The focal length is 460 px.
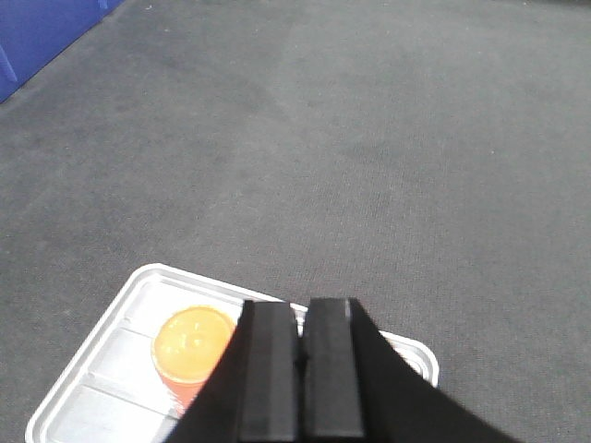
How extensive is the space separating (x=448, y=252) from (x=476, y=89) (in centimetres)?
26.7

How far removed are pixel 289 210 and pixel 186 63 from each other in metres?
0.289

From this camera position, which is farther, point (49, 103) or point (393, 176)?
point (49, 103)

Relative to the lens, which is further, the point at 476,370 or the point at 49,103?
the point at 49,103

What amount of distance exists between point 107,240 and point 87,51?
335mm

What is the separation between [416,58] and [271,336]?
1.925 ft

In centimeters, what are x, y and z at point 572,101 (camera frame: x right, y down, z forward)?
(33.3, -12.5, 54.5)

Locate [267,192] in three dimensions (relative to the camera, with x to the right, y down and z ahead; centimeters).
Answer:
(-2.6, -1.3, 43.0)

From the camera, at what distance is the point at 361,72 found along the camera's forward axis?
1.915ft

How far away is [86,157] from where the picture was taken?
0.454 meters

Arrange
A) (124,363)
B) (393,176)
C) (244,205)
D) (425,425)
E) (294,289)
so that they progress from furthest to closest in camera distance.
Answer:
(393,176) → (244,205) → (294,289) → (124,363) → (425,425)

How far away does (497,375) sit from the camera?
1.038ft

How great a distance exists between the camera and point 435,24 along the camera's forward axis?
0.680 meters

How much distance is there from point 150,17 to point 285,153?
0.360 m

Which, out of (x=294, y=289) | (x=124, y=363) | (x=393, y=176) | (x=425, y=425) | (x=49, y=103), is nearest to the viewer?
(x=425, y=425)

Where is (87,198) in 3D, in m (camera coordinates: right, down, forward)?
(-0.189, -0.006, 0.415)

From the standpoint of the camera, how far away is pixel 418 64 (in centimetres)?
60.1

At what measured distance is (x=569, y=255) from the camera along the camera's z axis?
1.276ft

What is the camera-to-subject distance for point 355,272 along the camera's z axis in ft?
1.225

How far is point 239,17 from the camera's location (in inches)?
26.88

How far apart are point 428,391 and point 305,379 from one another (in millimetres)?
22

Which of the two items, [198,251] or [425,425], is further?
[198,251]

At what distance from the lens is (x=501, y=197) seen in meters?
0.435
